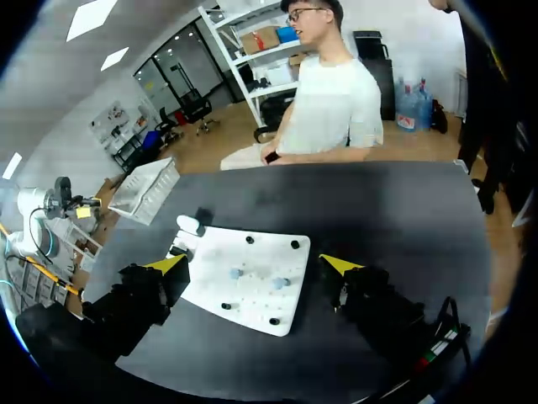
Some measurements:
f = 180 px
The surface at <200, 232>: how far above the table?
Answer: ~1.8 cm.
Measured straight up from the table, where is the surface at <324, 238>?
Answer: ~0.0 cm.
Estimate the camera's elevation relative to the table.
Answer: ~26.0 cm.
